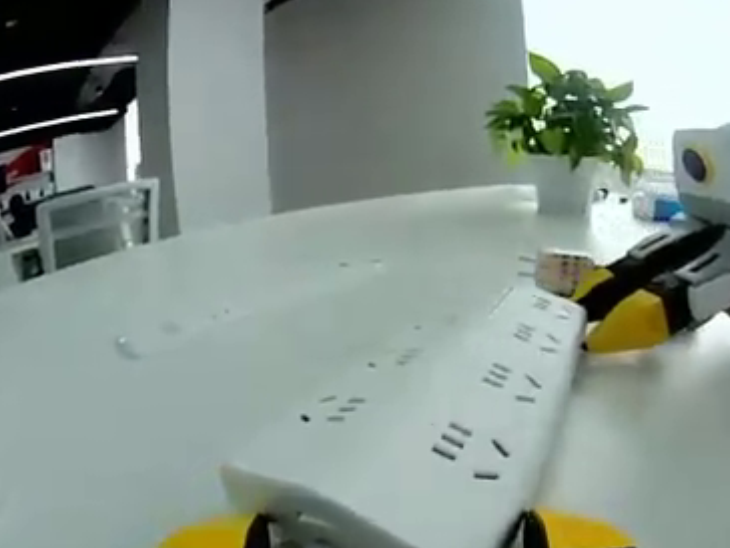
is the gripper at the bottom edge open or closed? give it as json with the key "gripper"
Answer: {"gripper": "open"}
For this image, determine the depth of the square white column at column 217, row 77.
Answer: Close to 237cm.
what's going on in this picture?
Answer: a white power strip is held over a white table by yellow-tipped grippers, with a potted plant and some office furniture in the background.
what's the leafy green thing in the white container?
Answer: a potted plant
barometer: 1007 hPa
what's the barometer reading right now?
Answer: the barometer reads 1007 hPa.
